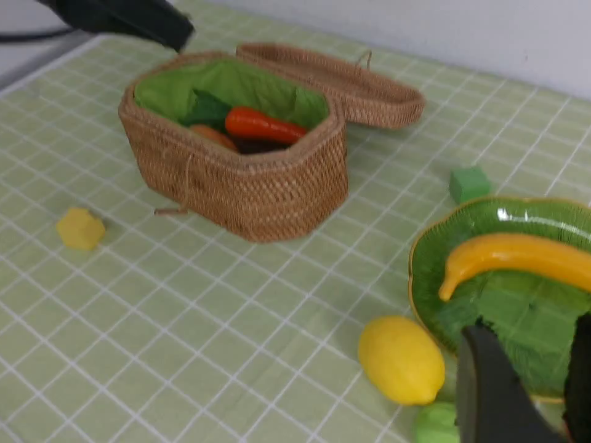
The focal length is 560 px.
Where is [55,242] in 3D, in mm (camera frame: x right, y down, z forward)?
(-290, 26, 688)

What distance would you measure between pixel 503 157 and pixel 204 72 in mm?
396

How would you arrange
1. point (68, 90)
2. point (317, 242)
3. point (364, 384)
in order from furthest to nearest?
point (68, 90) > point (317, 242) > point (364, 384)

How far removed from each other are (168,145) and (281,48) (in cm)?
29.8

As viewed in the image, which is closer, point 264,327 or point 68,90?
point 264,327

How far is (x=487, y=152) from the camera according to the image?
726 mm

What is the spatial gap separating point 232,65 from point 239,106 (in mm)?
51

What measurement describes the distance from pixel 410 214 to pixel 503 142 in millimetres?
186

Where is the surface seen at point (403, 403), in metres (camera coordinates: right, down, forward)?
(0.092, 0.155, 0.470)

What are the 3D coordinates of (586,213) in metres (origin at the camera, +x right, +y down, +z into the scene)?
(0.303, -0.009, 0.576)

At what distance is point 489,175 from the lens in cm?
69.5

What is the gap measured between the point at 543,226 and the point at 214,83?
1.414 feet

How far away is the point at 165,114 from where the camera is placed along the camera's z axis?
2.307 feet

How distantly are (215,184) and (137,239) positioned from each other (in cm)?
14.1

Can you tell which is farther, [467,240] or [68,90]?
[68,90]

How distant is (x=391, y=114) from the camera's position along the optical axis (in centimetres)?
68.2

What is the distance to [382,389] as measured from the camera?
476 millimetres

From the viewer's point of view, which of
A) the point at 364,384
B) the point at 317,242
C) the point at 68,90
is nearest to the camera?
the point at 364,384

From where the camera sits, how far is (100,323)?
59.4 centimetres

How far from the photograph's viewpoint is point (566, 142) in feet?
2.374

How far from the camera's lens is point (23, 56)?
1.061 meters

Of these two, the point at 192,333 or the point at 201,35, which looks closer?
the point at 192,333

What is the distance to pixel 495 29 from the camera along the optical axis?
0.797 metres
